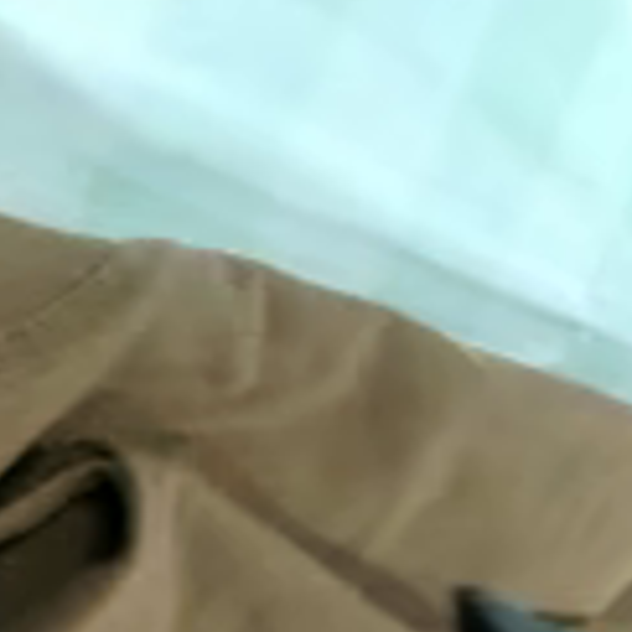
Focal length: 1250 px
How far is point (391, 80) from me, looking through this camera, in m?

0.235 m

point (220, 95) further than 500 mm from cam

No

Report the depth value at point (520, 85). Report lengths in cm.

26.3 cm

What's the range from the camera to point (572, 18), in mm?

268 mm

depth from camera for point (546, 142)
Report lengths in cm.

27.7 cm

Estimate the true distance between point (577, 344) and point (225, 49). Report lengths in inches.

5.8 in

